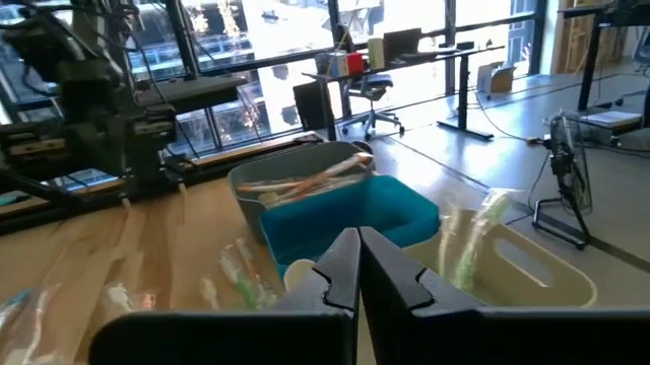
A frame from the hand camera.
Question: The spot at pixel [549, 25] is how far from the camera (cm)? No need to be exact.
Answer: Approx. 438 centimeters

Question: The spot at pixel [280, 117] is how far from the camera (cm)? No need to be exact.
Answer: Approx. 373 centimeters

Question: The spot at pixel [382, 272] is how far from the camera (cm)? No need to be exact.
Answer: Approx. 7 centimeters

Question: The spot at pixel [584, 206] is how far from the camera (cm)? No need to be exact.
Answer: Approx. 150 centimeters

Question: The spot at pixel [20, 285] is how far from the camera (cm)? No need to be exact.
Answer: Approx. 45 centimeters

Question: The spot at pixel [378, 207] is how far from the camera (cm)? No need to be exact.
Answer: Approx. 46 centimeters

